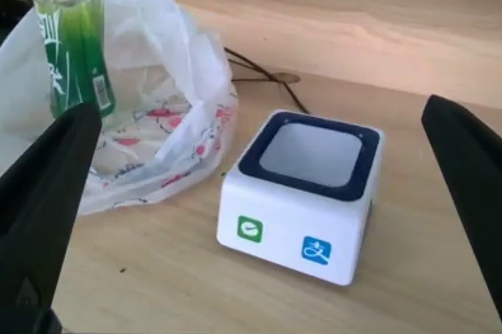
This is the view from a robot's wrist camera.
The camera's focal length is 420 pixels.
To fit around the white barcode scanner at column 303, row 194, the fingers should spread 10 cm.
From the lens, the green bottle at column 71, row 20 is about 41 cm away.
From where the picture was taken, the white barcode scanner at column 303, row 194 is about 27 cm away.
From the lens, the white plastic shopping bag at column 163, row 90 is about 55 cm away.
